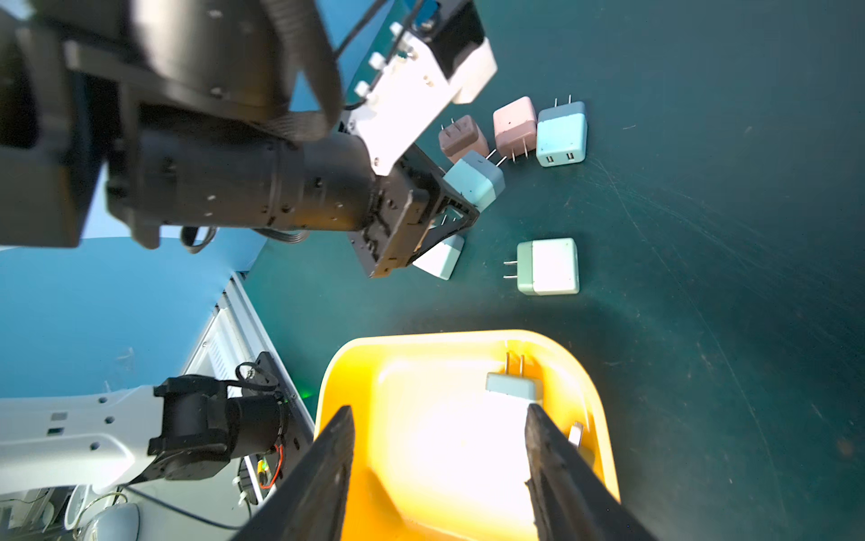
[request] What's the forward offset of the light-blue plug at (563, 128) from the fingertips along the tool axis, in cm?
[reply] 23.5 centimetres
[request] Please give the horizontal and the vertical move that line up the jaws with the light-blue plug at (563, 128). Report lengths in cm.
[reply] right: 11.7 centimetres and up: 6.2 centimetres
